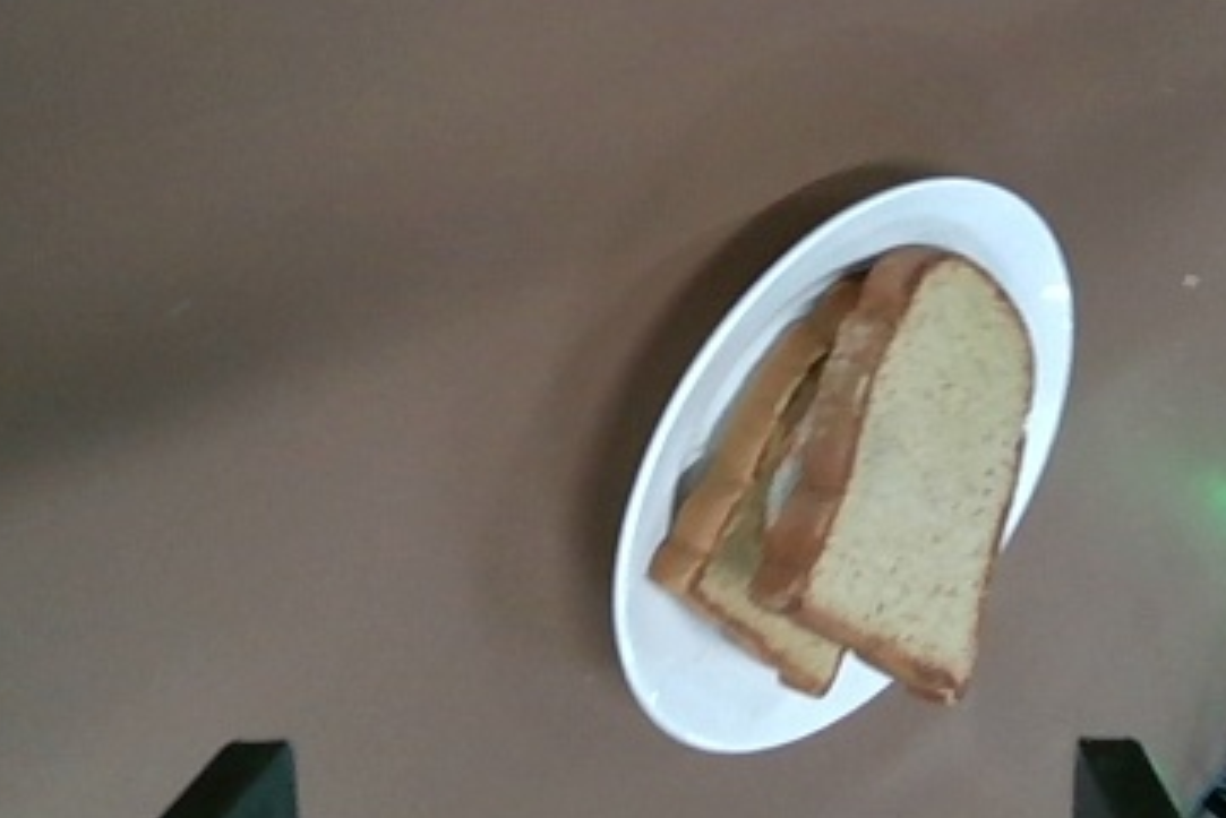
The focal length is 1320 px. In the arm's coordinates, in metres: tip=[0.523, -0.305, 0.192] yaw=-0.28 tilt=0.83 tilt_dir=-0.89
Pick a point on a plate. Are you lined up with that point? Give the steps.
Plate: pixel (728, 690)
Going straight down, the gripper lands at: (130, 234)
Gap right in the picture ≈ 0.144 m
Gap up in the picture ≈ -0.233 m
Picture right, in the arm's axes = (cos(yaw), sin(yaw)) = (cos(-0.28), sin(-0.28)) = (0.961, -0.276)
Picture up, in the arm's axes = (-sin(yaw), cos(yaw)) = (0.276, 0.961)
Move = gap right × picture right + gap up × picture up = 0.144 × (0.961, -0.276) + (-0.233) × (0.276, 0.961) = (0.074, -0.264) m
Goal = tip + move = (0.523, -0.305) + (0.074, -0.264) = (0.597, -0.569) m
Length of the move = √(0.074² + (-0.264)²) = 0.274 m
Lined up (within 0.02 m)? 0.274 ≥ 0.02, so no
